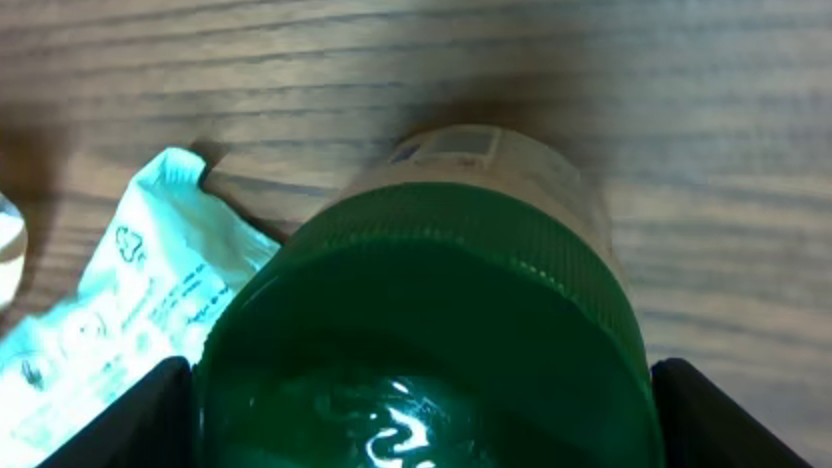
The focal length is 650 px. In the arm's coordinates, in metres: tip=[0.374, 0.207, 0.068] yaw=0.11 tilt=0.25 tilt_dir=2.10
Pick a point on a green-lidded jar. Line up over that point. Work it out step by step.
Green-lidded jar: pixel (427, 391)
Where the gripper would land: (444, 395)
Offset right in the picture ≈ -0.001 m
Offset up in the picture ≈ 0.009 m
Picture right, in the arm's axes = (cos(yaw), sin(yaw)) = (cos(0.11), sin(0.11)) = (0.994, 0.110)
Picture up, in the arm's axes = (-sin(yaw), cos(yaw)) = (-0.110, 0.994)
Move = offset right × picture right + offset up × picture up = -0.001 × (0.994, 0.110) + 0.009 × (-0.110, 0.994) = (-0.002, 0.009) m
New position = tip + move = (0.374, 0.207) + (-0.002, 0.009) = (0.372, 0.216) m
Length of the move = √((-0.002)² + 0.009²) = 0.009 m
Already lined up (within 0.02 m)? 0.009 < 0.02, so yes
